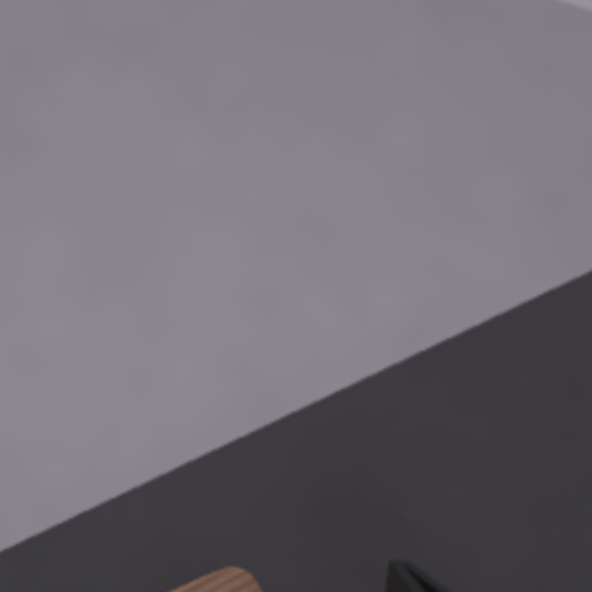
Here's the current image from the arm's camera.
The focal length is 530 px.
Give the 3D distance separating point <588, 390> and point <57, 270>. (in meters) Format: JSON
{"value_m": 1.64}
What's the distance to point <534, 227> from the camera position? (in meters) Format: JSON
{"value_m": 2.26}
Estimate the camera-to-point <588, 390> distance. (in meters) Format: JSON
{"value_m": 0.33}
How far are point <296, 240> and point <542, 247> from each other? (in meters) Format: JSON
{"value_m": 0.84}
